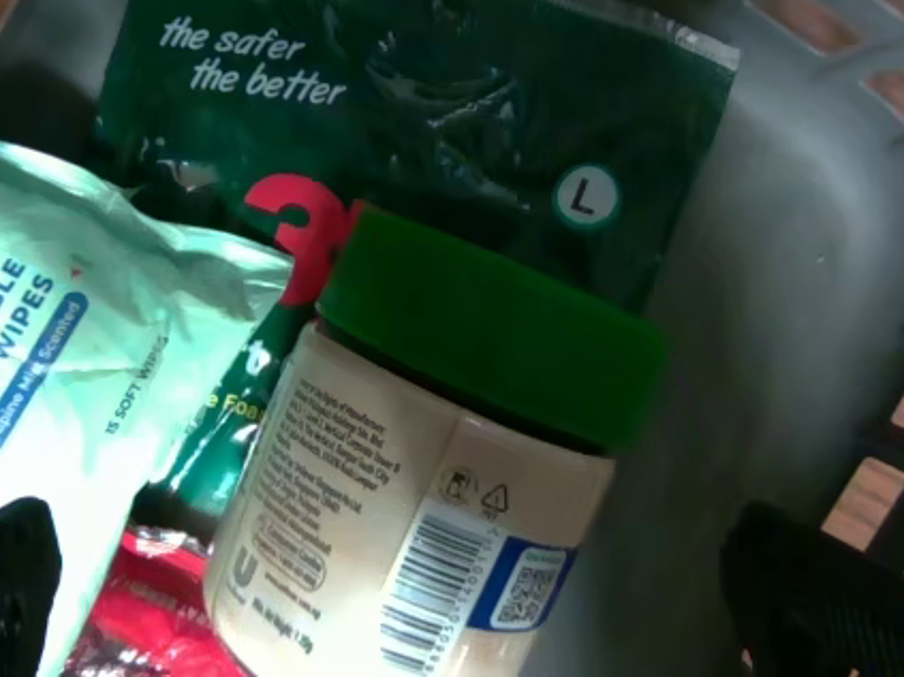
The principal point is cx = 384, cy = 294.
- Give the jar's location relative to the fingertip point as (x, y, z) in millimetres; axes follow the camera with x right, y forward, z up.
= [8, 12, 7]
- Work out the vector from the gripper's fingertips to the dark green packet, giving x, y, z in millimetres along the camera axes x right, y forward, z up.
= [10, 69, 79]
